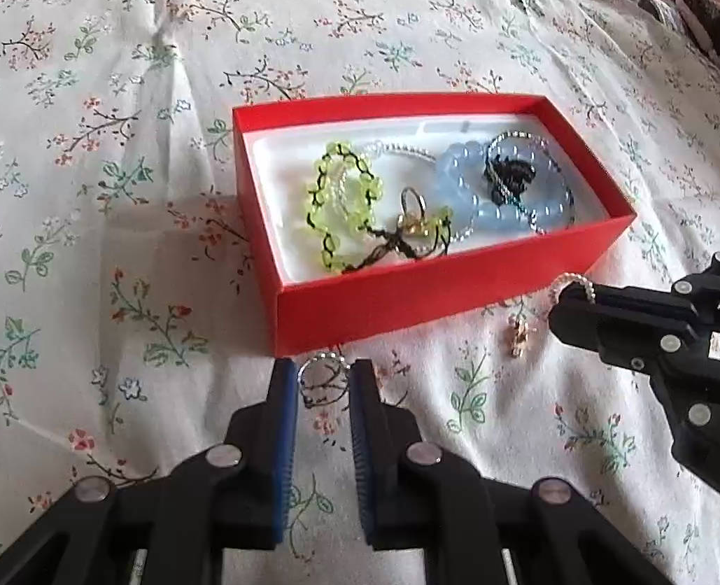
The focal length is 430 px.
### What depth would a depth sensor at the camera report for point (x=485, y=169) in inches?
7.5 in

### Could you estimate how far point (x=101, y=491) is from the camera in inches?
2.5 in

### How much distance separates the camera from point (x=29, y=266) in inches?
6.4 in

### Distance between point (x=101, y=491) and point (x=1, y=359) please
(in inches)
5.4 in

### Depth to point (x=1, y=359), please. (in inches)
5.5 in

